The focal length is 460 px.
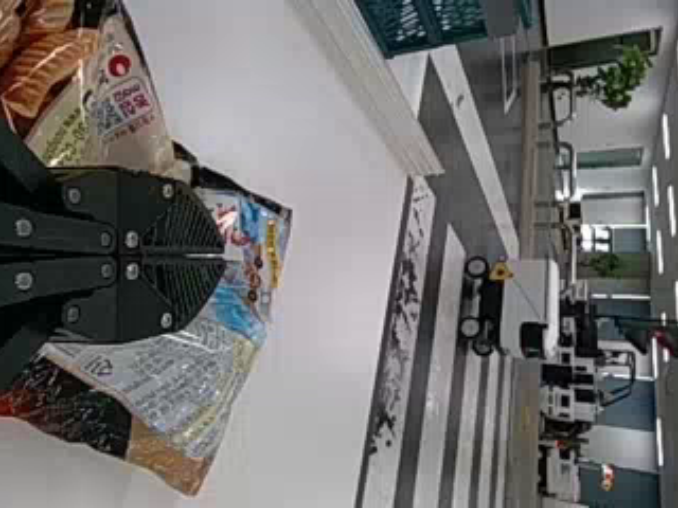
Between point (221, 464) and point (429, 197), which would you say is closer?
point (221, 464)

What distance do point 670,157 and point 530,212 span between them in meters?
4.37

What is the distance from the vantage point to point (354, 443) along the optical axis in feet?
1.55

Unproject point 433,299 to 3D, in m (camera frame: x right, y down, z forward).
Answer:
(0.636, 0.306, 3.065)

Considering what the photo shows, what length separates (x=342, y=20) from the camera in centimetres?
39.6

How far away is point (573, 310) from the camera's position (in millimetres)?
8065

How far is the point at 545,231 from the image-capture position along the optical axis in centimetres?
740.6

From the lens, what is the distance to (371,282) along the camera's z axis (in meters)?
0.51

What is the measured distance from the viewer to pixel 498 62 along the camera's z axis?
5.16 meters

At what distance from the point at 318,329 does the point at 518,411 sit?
6477 mm

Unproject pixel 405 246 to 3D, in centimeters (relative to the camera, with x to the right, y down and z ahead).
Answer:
(38.5, -4.3, 262.6)

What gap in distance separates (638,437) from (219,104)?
12.97 m

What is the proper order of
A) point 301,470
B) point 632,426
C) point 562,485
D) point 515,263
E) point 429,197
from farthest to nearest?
point 632,426 > point 562,485 > point 515,263 > point 429,197 > point 301,470

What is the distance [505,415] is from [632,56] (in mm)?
5872

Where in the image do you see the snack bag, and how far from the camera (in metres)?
(189,386), 0.213 metres

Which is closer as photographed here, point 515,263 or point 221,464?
point 221,464

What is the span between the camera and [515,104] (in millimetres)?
6303

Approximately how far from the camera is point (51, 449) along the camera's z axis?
21.9 cm
